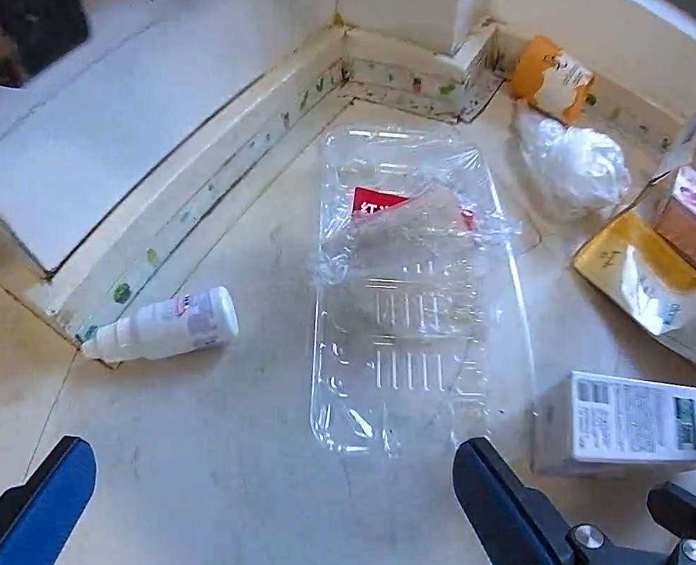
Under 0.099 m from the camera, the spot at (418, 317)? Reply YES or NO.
NO

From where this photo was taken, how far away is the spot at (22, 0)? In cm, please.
6.0

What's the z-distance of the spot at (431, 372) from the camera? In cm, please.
19.3

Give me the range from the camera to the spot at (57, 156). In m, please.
0.141

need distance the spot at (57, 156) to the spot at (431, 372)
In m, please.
0.185

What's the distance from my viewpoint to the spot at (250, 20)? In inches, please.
8.2

